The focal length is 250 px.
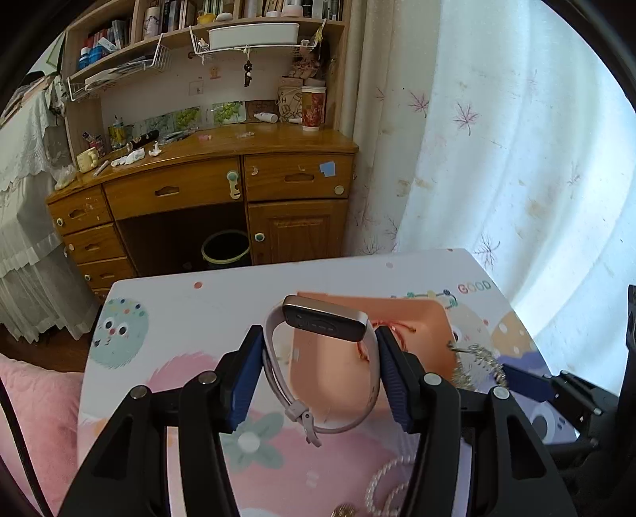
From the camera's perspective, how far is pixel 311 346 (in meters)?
0.26

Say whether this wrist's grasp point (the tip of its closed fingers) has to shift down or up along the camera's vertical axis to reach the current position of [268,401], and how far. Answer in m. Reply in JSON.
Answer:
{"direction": "down", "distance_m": 0.098}

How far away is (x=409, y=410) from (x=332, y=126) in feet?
3.34

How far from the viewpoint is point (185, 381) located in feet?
0.73

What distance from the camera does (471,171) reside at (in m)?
0.37

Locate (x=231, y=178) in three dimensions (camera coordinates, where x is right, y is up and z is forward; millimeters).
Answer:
(-250, 267, 649)

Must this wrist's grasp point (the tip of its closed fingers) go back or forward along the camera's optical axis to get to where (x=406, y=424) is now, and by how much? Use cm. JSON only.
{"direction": "back", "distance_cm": 6.6}

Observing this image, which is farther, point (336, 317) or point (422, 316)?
point (422, 316)

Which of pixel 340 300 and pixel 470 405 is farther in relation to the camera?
pixel 340 300

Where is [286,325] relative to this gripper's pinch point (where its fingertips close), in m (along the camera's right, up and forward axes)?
(-0.036, -0.033, 0.158)

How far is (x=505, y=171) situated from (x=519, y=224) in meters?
0.10

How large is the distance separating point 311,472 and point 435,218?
47.9 cm

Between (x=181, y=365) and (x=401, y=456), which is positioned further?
(x=181, y=365)

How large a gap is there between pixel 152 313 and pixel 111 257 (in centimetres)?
72.1

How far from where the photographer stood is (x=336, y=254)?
938 mm

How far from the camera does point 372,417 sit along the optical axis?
0.694 feet

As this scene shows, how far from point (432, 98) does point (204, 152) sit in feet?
1.91

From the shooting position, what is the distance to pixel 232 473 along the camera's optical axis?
0.16 m

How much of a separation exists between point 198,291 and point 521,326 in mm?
513

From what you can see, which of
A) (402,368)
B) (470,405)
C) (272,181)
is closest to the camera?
(470,405)

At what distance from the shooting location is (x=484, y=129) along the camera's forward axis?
319 mm

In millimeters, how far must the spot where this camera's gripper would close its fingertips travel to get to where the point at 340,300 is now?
143

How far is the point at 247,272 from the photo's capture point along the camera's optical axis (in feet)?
1.15

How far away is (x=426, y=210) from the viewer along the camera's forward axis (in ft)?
1.47

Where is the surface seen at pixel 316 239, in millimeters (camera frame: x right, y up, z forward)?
(-2, 109, 869)

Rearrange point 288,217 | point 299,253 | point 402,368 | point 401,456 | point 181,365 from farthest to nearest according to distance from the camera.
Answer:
point 299,253 → point 288,217 → point 181,365 → point 401,456 → point 402,368

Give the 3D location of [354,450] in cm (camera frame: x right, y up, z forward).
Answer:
(3.6, -17.3, 18.6)
